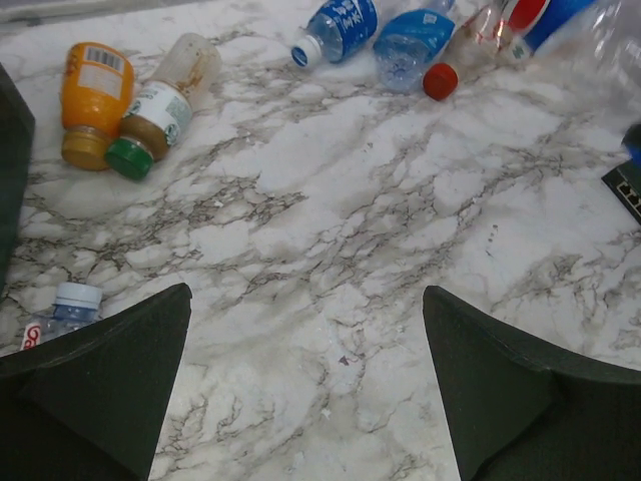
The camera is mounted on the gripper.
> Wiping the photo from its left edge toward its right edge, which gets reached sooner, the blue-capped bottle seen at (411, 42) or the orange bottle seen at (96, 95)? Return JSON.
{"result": "the orange bottle"}
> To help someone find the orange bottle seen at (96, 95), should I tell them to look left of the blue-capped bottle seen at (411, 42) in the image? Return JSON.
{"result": "yes"}
